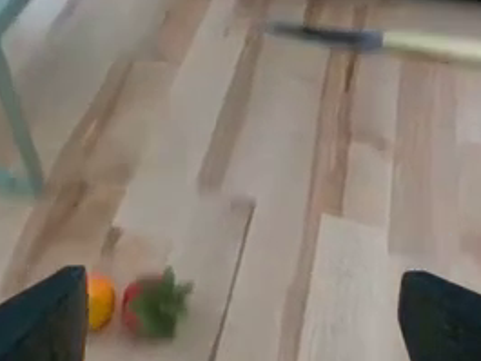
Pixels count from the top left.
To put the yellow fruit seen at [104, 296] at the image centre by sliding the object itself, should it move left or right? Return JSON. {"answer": "right"}
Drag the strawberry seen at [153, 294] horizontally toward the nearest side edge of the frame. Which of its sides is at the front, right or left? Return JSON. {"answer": "left"}
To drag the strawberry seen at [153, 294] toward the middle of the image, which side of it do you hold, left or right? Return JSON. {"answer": "right"}
